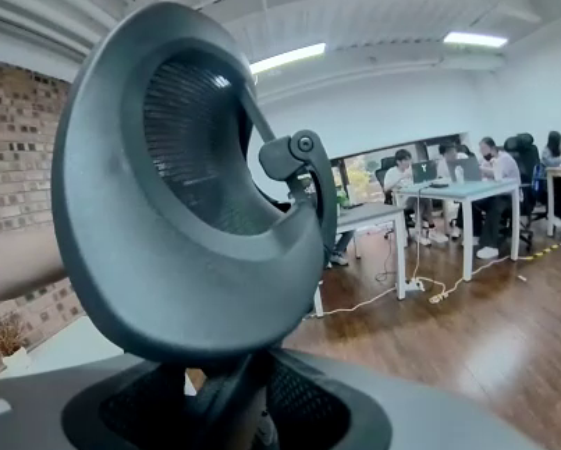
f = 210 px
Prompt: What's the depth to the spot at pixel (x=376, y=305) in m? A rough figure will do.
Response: 1.7 metres

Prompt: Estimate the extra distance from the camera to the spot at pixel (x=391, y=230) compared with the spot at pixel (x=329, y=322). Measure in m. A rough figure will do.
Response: 1.7 metres

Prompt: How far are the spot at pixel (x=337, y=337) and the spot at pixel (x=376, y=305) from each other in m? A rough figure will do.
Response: 0.5 metres

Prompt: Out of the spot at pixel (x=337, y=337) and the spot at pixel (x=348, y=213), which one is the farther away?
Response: the spot at pixel (x=348, y=213)

